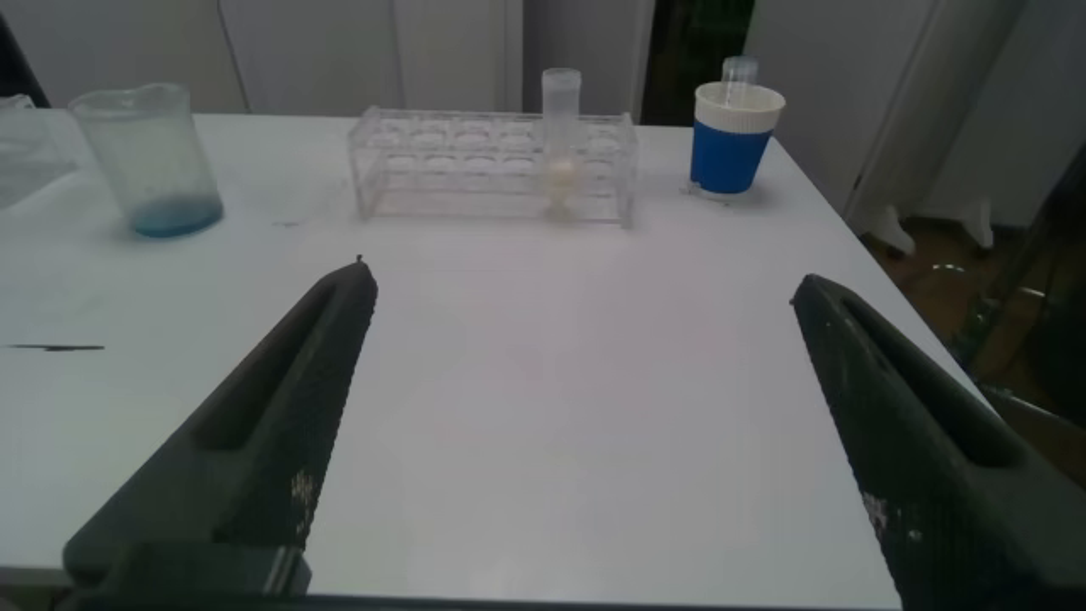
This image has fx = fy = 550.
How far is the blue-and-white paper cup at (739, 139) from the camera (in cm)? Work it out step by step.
Actual span ≈ 6.4 cm
Endpoints: (694, 136), (767, 142)
Apparent span = √((767 − 694)² + (142 − 136)²) = 73 px
Distance from the camera = focal length × actual span ÷ apparent span = 550 × 6.4 ÷ 73 = 48.2 cm
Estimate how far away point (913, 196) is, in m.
1.763
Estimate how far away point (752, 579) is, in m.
0.251
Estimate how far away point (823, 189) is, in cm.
161.0
